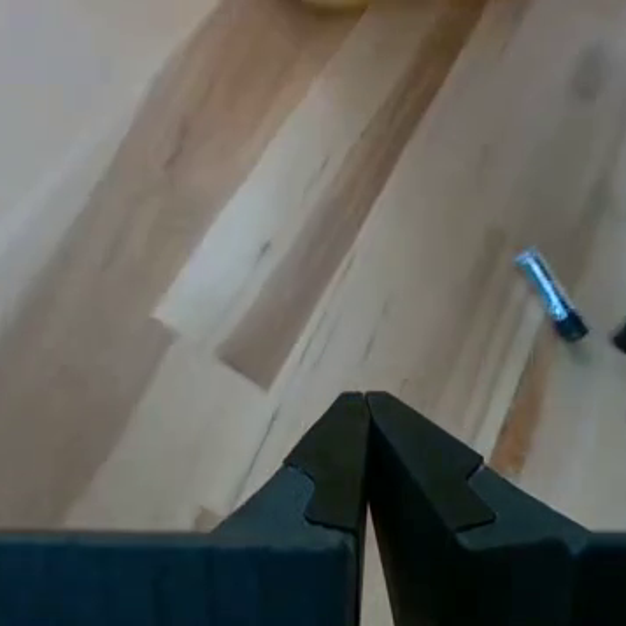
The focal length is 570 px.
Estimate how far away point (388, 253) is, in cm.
21.2
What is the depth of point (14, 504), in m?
0.15
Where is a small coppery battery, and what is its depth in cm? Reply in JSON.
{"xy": [570, 327], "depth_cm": 23.8}
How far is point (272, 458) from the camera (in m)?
0.18
